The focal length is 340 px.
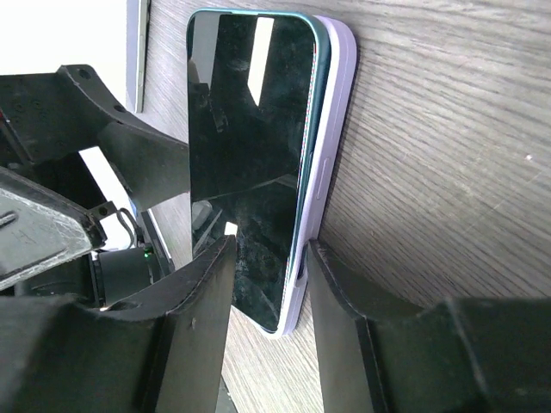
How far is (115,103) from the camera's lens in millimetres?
210

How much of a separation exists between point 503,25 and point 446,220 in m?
0.052

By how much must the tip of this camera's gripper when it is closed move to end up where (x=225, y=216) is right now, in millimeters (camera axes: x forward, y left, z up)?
(23, 23, 13)

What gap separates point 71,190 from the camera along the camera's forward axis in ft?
0.689

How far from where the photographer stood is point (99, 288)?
0.353 metres

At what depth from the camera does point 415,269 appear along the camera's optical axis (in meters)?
0.109

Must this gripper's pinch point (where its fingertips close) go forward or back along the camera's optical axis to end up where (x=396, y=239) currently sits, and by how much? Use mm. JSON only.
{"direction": "back", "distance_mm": 35}

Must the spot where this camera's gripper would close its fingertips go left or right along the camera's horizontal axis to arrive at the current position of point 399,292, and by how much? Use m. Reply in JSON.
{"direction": "right", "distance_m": 0.045}

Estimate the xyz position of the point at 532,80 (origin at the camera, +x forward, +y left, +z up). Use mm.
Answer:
(77, -59, 29)

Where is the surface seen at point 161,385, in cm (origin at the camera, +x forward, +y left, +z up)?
(6.2, 2.2, -3.3)

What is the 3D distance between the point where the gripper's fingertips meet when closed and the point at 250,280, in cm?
3.2

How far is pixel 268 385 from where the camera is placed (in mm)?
206

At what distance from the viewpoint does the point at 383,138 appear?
11.5 cm

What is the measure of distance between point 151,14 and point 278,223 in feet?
1.012

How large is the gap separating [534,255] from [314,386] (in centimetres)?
12.2

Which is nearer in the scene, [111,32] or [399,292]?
[399,292]

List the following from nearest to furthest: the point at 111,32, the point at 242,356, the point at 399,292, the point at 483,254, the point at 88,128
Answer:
1. the point at 483,254
2. the point at 399,292
3. the point at 88,128
4. the point at 242,356
5. the point at 111,32

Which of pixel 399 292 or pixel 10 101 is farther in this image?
pixel 10 101

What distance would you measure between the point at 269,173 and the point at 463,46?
81 millimetres

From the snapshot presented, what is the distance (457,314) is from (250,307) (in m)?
0.153

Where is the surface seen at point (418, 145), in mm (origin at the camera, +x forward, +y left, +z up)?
(104, -44, 19)

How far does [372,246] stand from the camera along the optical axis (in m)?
0.124

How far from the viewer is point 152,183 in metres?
0.203

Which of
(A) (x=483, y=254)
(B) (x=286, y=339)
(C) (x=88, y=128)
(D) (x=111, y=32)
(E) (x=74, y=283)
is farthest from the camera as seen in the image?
(D) (x=111, y=32)

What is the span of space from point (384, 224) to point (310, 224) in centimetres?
3.3

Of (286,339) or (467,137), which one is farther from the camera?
(286,339)

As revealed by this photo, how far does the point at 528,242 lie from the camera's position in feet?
0.267
